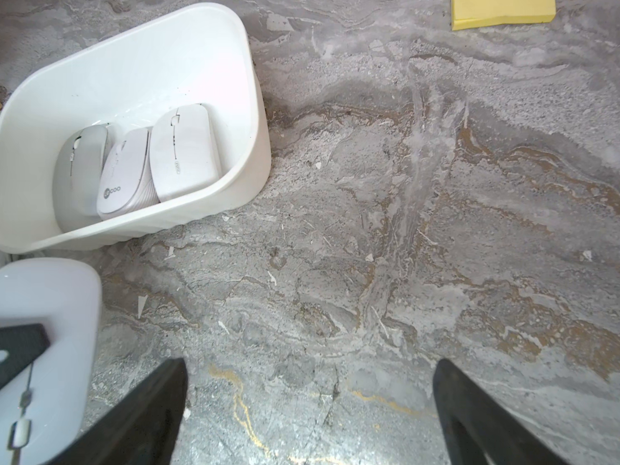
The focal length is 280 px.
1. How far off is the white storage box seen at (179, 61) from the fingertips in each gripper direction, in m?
The move is 0.129 meters to the left, 0.089 meters up and 0.243 meters forward.
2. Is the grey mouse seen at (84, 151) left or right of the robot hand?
It's left for the grey mouse seen at (84, 151).
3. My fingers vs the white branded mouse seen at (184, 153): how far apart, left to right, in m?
Should be 0.111 meters to the left.
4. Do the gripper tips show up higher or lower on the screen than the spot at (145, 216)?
The gripper tips are lower in the picture.
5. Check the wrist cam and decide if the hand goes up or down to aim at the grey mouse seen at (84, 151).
Up, as the camera sees it.
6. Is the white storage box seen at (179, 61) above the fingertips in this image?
Yes.
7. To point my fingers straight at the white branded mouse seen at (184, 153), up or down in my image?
Up.
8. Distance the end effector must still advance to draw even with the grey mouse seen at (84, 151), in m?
About 0.219 meters, forward only.
